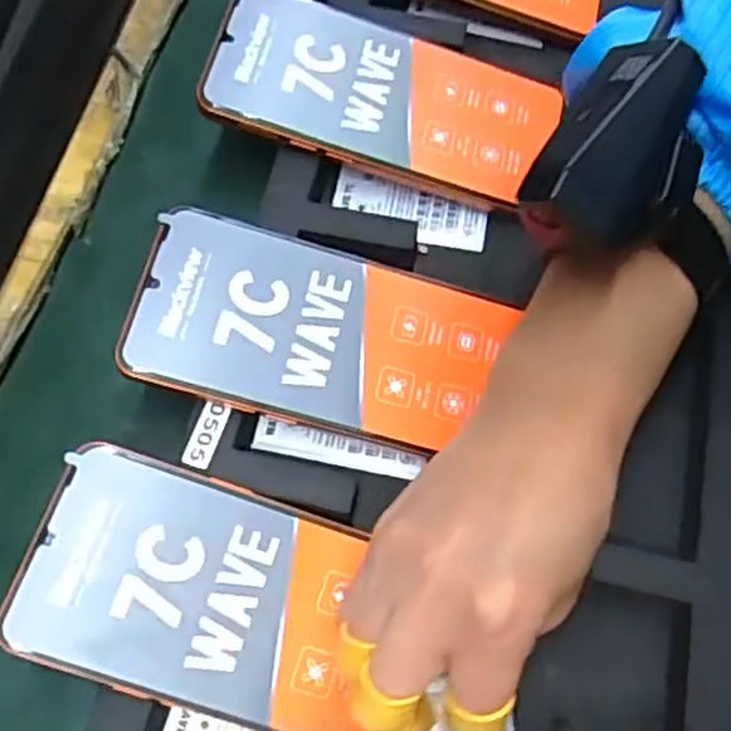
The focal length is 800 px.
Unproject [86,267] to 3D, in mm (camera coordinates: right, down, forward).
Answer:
(-130, -46, 381)

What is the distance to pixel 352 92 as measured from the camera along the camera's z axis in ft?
1.210

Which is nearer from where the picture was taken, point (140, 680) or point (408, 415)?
point (140, 680)

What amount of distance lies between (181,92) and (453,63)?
0.139 metres

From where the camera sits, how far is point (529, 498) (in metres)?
0.247

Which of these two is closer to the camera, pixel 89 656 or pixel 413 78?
pixel 89 656

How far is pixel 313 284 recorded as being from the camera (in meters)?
0.331

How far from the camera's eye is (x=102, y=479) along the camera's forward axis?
0.287 m

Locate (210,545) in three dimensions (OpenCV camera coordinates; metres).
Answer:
(-0.055, 0.064, 0.287)

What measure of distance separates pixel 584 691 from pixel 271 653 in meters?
0.115

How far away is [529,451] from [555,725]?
0.108m

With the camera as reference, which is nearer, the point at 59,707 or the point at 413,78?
the point at 59,707

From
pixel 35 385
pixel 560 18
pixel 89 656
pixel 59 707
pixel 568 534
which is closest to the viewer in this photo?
pixel 568 534

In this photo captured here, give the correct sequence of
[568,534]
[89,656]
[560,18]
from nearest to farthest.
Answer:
1. [568,534]
2. [89,656]
3. [560,18]

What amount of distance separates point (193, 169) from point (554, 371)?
22.0 cm

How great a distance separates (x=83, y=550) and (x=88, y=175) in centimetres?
19.7

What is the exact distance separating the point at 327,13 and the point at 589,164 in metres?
0.192

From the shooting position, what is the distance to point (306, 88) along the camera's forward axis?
364 millimetres

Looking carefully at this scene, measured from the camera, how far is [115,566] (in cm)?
27.9

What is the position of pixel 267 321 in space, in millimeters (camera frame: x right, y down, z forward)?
(-39, -17, 322)

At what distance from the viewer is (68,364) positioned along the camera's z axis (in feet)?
1.183

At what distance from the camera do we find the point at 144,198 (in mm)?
393

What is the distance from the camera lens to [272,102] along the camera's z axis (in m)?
0.360
